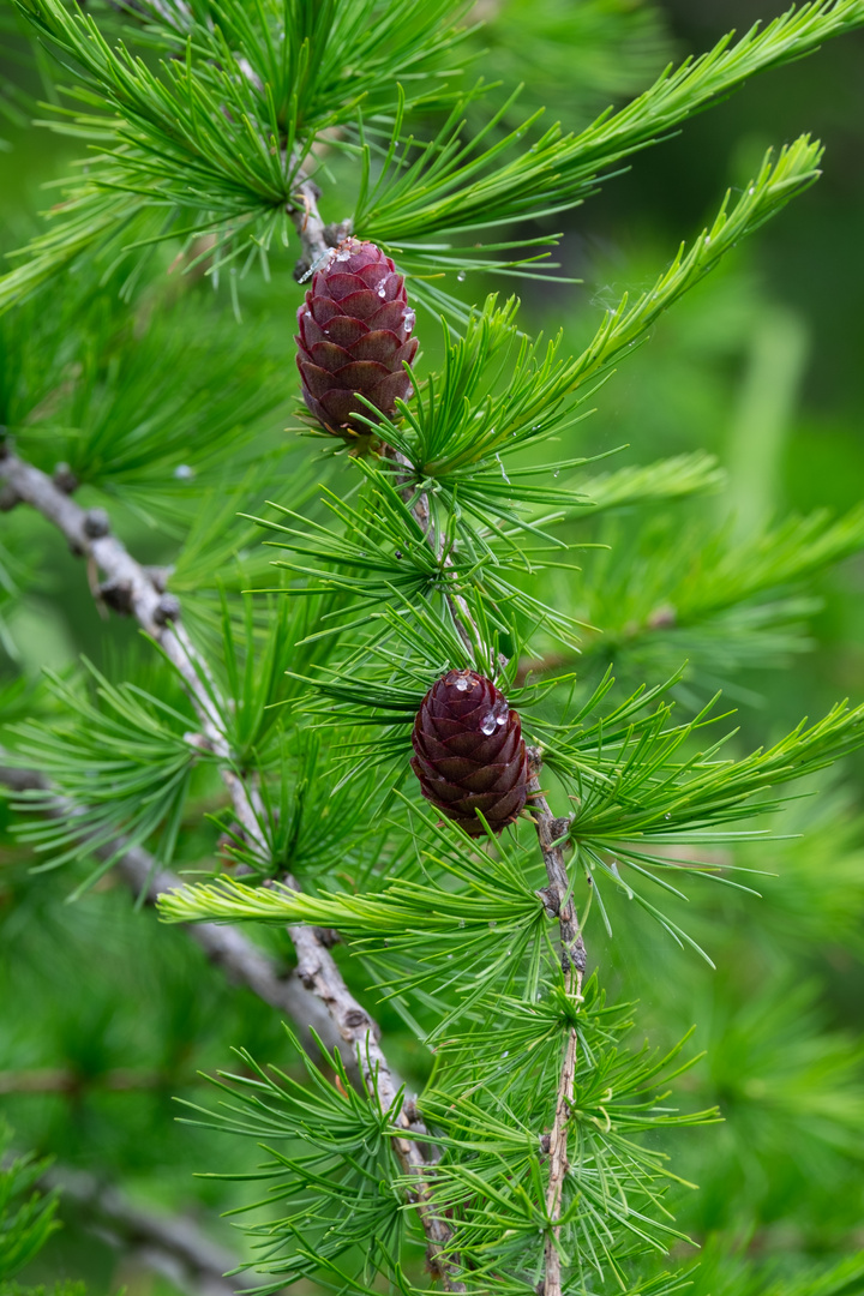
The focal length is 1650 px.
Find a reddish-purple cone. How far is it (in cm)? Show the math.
Pixel: (355, 337)
Endpoints: (347, 427), (358, 239)
Apparent size = √((358 - 347)² + (427 - 239)²) = 188 px
Actual size ≈ 2.9 cm
Distance = focal length × actual size / apparent size = 1650 × 2.9 / 188 = 25.5 cm
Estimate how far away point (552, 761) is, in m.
0.26
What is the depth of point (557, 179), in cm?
28.2
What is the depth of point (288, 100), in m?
0.29
